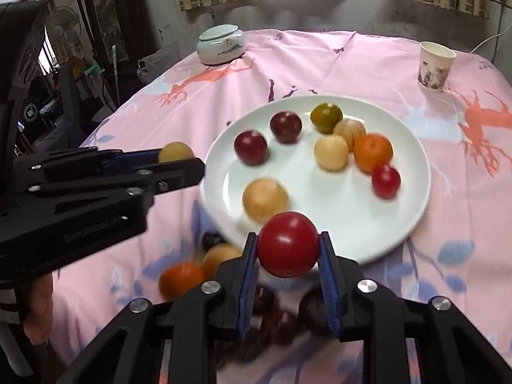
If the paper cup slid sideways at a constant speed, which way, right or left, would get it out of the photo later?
left
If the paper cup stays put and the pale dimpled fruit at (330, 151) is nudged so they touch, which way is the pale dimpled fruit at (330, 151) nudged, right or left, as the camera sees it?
right
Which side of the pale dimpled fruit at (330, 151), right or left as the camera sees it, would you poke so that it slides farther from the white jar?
left
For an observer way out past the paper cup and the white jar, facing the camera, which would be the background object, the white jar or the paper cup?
the paper cup
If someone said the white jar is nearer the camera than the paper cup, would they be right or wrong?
wrong
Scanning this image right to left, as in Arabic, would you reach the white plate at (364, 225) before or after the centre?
before
